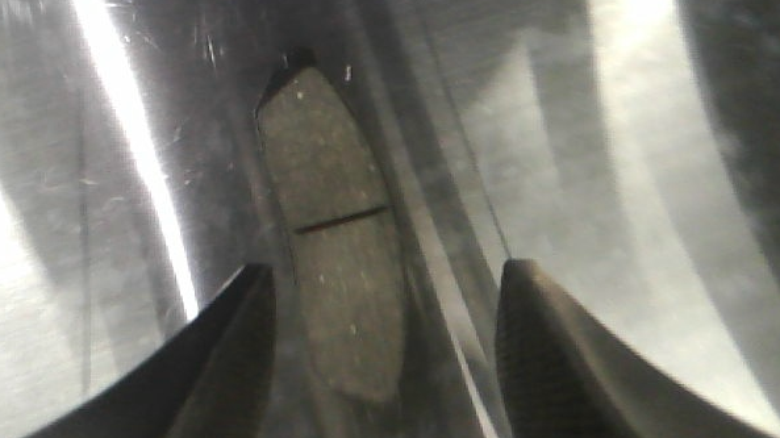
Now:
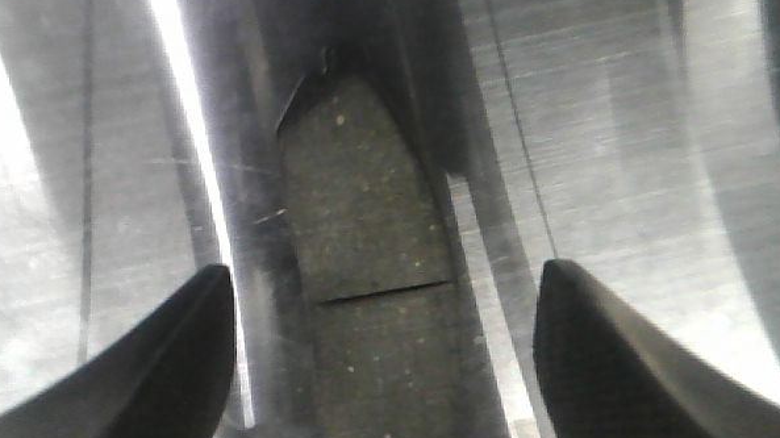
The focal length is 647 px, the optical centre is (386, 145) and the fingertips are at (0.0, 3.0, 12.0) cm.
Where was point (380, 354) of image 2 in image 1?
[343, 265]
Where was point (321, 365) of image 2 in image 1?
[299, 277]
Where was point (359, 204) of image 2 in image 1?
[318, 155]
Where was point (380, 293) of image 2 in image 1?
[339, 219]
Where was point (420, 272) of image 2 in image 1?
[366, 201]
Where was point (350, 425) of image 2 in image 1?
[325, 322]
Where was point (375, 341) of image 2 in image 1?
[338, 256]
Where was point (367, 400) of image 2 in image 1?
[336, 302]
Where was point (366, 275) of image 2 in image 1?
[327, 206]
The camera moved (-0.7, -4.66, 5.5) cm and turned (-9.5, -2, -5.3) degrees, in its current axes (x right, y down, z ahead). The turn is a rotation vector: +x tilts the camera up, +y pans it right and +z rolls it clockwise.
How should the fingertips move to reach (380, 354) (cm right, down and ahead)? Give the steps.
In image 1: (343, 265)
Lens distortion: small
With the camera's turn undone = (343, 265) rotated by (9.5, 2, 5.3) degrees = (360, 153)
Shift in y = 153 − 354 = -201 px
Pixels from centre = 153 − 145 = 8 px
Depth = (focal length × move down − pixels from centre × move ahead) / shift = (647 × (-4.66) − 8 × 5.5) / (-201) = (-3015.02 − 44) / (-201) = -3059.02 / (-201) = 15.2 cm
Right of the camera = (x − centre x) × depth / focal length = (380 − 386) × 15.2 / 647 = -0.1 cm
Down from the camera = (y − centre y) × depth / focal length = (354 − 145) × 15.2 / 647 = 4.9 cm
From the fingertips = (right, down, depth) − fingertips = (-0.1, 4.9, 15.2) − (0.0, 3.0, 12.0) = (-0.1, 1.9, 3.2) cm
Between the fingers? no
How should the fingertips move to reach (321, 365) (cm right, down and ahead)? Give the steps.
In image 1: (299, 277)
Lens distortion: small
With the camera's turn undone = (299, 277) rotated by (9.5, 2, 5.3) degrees = (317, 160)
Shift in y = 160 − 365 = -205 px
Pixels from centre = 160 − 145 = 15 px
Depth = (focal length × move down − pixels from centre × move ahead) / shift = (647 × (-4.66) − 15 × 5.5) / (-205) = (-3015.02 − 82.5) / (-205) = -3097.52 / (-205) = 15.1 cm
Right of the camera = (x − centre x) × depth / focal length = (321 − 386) × 15.1 / 647 = -1.5 cm
Down from the camera = (y − centre y) × depth / focal length = (365 − 145) × 15.1 / 647 = 5.1 cm
From the fingertips = (right, down, depth) − fingertips = (-1.5, 5.1, 15.1) − (0.0, 3.0, 12.0) = (-1.5, 2.1, 3.1) cm
Between the fingers? no
